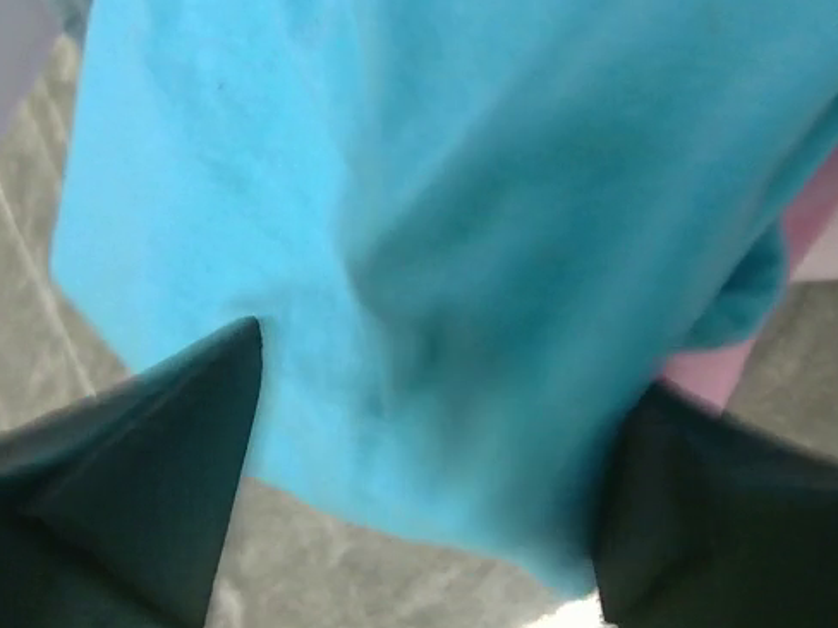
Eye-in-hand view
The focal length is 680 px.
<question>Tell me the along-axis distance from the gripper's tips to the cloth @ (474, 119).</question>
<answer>Only counting the approach direction, the cloth @ (474, 119) is forward of the fingertip plane by 0.014 metres.</answer>
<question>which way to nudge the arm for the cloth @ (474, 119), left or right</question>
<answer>In this image, the cloth @ (474, 119) sits on the gripper's right.</answer>
